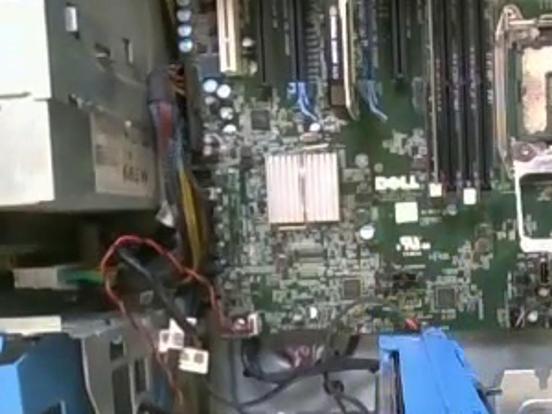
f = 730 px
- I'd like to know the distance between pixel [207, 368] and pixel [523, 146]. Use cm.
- Around 23.0 cm.
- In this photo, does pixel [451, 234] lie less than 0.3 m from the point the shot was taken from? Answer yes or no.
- No.
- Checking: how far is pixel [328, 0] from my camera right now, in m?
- Around 0.389 m.
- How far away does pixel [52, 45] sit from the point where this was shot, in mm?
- Around 340 mm.
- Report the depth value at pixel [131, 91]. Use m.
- Around 0.418 m.
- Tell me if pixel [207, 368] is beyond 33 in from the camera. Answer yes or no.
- No.
